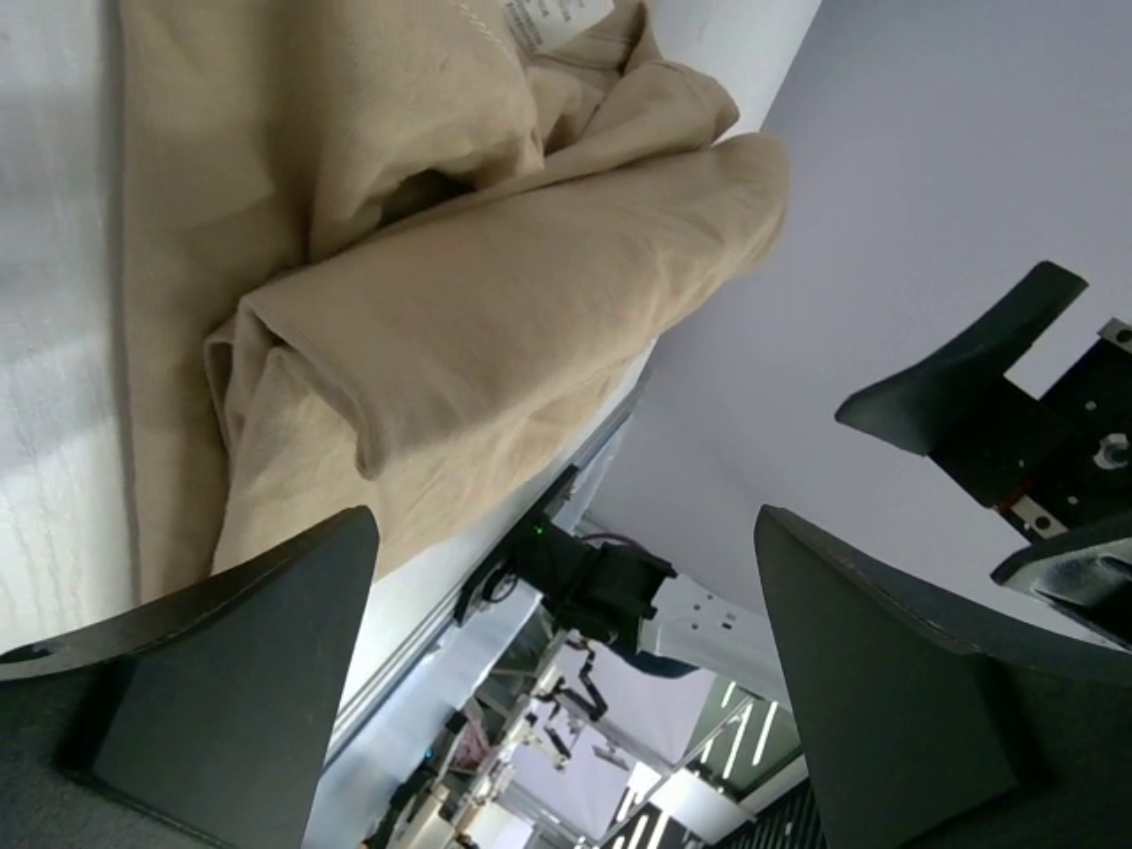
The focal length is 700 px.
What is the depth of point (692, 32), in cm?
33.0
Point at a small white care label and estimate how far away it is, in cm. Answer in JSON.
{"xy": [543, 25], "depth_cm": 18.7}
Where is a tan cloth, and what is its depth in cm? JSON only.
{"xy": [407, 375], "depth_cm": 12.9}
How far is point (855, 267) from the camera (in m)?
0.70
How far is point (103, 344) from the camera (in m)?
0.13
